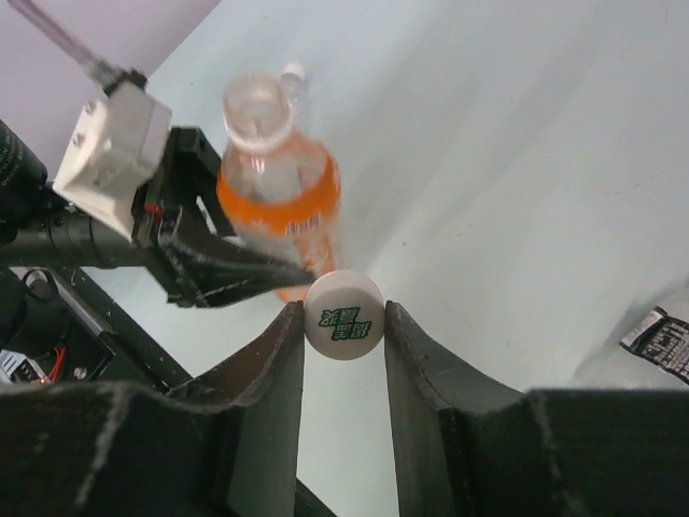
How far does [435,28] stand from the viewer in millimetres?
573

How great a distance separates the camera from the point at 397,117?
0.527 metres

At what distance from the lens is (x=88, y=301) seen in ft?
1.811

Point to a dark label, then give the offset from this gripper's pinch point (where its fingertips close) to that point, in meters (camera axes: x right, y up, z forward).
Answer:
(660, 340), offset (0.257, -0.049, 0.192)

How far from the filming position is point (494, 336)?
1.269ft

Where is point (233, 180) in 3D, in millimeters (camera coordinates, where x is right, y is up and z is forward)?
(-58, 40, 209)

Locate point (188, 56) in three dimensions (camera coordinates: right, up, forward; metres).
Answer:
(-0.276, 0.352, 0.718)

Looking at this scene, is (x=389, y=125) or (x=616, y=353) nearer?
(x=616, y=353)

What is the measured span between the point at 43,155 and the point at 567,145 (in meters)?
0.800

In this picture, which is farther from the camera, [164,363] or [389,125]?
[389,125]

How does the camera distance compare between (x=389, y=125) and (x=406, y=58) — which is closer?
(x=389, y=125)

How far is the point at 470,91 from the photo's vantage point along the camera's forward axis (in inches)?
20.13

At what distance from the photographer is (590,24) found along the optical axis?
1.641ft

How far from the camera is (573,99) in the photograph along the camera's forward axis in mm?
465

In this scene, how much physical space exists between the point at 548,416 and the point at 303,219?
0.205 m

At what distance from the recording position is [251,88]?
0.177 m

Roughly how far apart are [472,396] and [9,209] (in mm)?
276

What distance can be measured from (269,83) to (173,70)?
64.7cm
